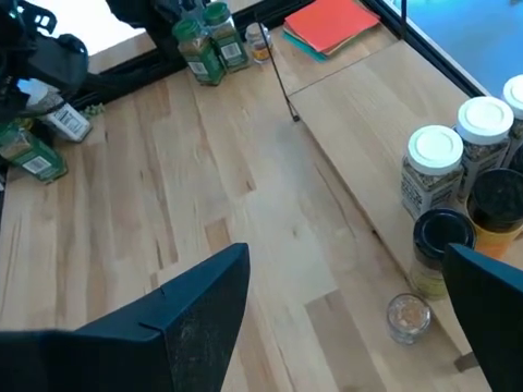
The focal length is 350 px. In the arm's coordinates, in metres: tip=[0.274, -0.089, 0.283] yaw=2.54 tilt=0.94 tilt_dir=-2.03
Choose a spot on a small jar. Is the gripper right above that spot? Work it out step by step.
Small jar: at (433, 170)
Spot straight below the gripper: (380, 370)
Offset right in the picture: about 0.060 m
Offset up in the picture: about 0.131 m
Picture right, in the arm's axes = (cos(yaw), sin(yaw)) = (cos(2.54), sin(2.54)) = (-0.824, 0.566)
Picture up, in the arm's axes = (-sin(yaw), cos(yaw)) = (-0.566, -0.824)
Move = offset right * picture right + offset up * picture up = 0.060 * (-0.824, 0.566) + 0.131 * (-0.566, -0.824) = (-0.124, -0.074) m
Goal = tip + move = (0.274, -0.089) + (-0.124, -0.074) = (0.150, -0.163) m
Distance to move = sqrt((-0.124)^2 + (-0.074)^2) = 0.144 m
Lined up (within 0.02 m)? 0.144 >= 0.02, so no
